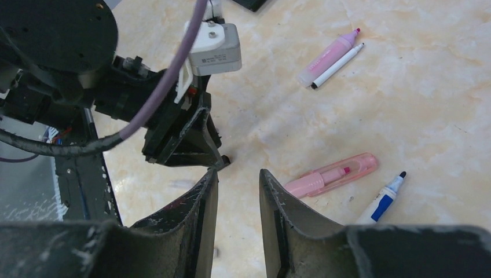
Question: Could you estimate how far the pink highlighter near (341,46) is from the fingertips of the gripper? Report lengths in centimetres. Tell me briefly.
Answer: That's about 26.1 centimetres.

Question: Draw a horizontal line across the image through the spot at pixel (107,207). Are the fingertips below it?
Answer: No.

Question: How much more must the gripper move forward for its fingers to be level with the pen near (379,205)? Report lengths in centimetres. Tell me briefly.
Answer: Roughly 2.9 centimetres ahead of the tips.

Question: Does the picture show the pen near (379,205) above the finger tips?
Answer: No.

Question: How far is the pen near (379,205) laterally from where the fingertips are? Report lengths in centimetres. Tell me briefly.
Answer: Maybe 13.7 centimetres to the right.

